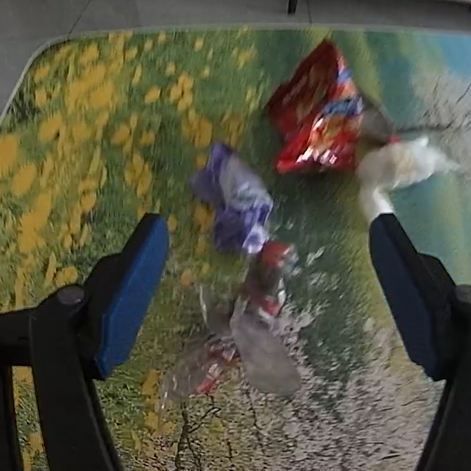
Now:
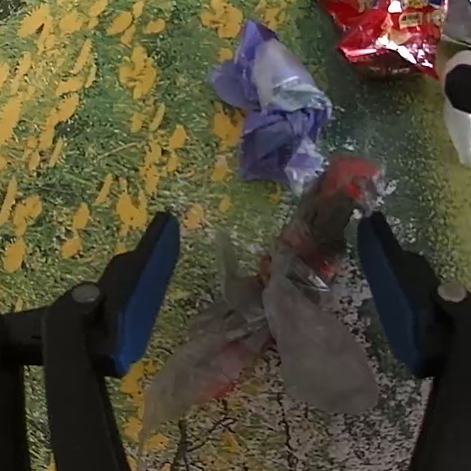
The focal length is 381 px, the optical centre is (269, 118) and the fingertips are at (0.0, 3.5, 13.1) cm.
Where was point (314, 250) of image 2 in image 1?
[263, 295]
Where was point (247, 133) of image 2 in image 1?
[217, 222]
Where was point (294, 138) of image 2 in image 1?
[246, 227]
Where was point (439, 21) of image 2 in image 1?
[355, 128]
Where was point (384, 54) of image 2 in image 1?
[311, 160]
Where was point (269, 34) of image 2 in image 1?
[230, 150]
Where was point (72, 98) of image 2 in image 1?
[91, 195]
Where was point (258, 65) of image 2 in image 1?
[222, 174]
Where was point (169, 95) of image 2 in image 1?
[163, 192]
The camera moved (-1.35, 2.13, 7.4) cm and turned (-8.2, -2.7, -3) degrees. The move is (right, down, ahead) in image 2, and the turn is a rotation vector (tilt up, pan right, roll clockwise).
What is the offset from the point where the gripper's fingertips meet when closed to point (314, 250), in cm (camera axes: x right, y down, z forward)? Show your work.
Same point in image 1: (263, 295)
Lens distortion: too large to triangulate
Depth by eye ≈ 12.7 cm
Right of the camera ≈ 1.6 cm
Down from the camera ≈ 4.6 cm
From the fingertips = (right, down, depth) − fingertips = (1.6, 4.6, 12.7) − (0.0, 3.5, 13.1) = (1.6, 1.1, -0.4) cm
Between the fingers? yes
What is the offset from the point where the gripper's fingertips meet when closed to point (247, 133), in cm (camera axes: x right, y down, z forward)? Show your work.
Same point in image 1: (217, 222)
Lens distortion: too large to triangulate
Depth by eye ≈ 13.3 cm
Right of the camera = (x − centre x) × depth ÷ focal length = (247 − 269) × 13.3 ÷ 381 = -0.8 cm
Down from the camera = (y − centre y) × depth ÷ focal length = (133 − 118) × 13.3 ÷ 381 = 0.5 cm
From the fingertips = (right, down, depth) − fingertips = (-0.8, 0.5, 13.3) − (0.0, 3.5, 13.1) = (-0.8, -3.0, 0.2) cm
Between the fingers? no
